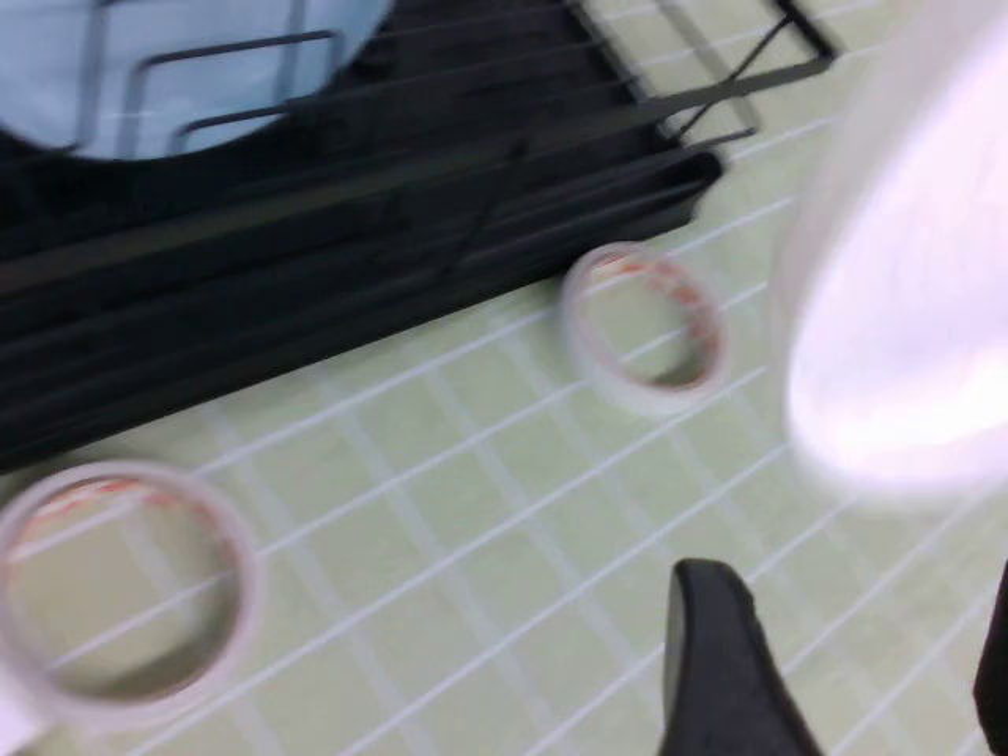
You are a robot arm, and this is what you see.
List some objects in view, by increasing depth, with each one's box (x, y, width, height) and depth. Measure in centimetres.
1. black dish rack: [0, 0, 836, 469]; 33.4 cm
2. white tape roll: [0, 461, 263, 270]; 33.7 cm
3. light blue plate: [0, 0, 392, 159]; 34.2 cm
4. white tape roll: [561, 243, 167, 173]; 45.8 cm

